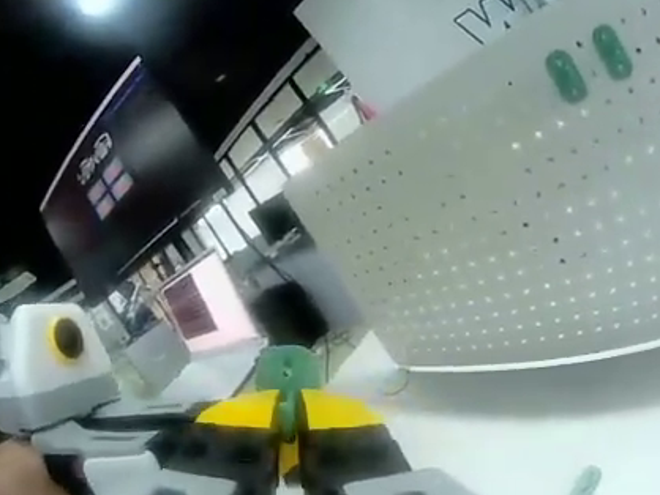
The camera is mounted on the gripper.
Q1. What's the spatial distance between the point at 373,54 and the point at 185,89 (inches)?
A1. ~77.5 inches.

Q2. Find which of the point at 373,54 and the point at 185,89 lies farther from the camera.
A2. The point at 185,89.

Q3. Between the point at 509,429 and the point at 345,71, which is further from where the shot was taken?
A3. The point at 345,71.

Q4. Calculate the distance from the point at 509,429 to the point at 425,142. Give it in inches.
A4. ~13.4 inches.

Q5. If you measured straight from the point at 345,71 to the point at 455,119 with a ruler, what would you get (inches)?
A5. ~112.2 inches.

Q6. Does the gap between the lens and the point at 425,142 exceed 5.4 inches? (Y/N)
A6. Y.

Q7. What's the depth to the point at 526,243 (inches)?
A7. ~11.9 inches.

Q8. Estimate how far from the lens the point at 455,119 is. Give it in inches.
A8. ~11.1 inches.

